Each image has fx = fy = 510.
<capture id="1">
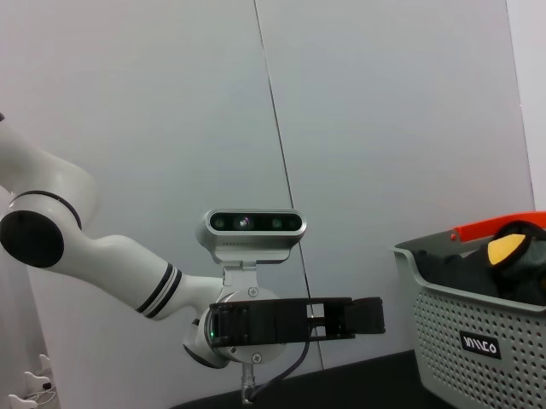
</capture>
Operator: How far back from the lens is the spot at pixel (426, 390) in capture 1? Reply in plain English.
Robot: Maybe 28 in.
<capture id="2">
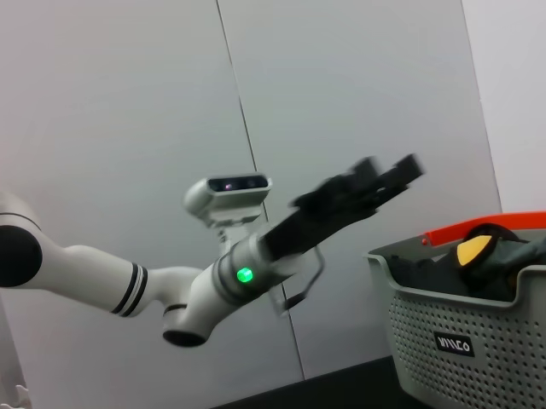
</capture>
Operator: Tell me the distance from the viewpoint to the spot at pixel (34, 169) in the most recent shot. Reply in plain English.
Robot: Its depth is about 30 in.
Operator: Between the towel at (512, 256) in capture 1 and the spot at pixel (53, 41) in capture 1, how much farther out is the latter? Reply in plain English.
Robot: That's about 7 in.
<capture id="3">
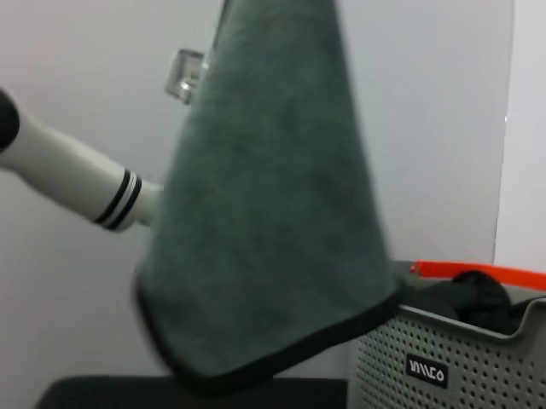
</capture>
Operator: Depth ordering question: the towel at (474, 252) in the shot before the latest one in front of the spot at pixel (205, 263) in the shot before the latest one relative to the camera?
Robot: yes
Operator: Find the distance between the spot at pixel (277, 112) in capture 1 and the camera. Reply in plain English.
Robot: Depth: 32 in.
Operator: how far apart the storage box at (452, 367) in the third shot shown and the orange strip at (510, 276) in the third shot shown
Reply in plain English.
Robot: The distance is about 13 in.
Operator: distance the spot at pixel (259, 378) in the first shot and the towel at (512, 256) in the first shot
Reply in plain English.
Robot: I get 18 in.
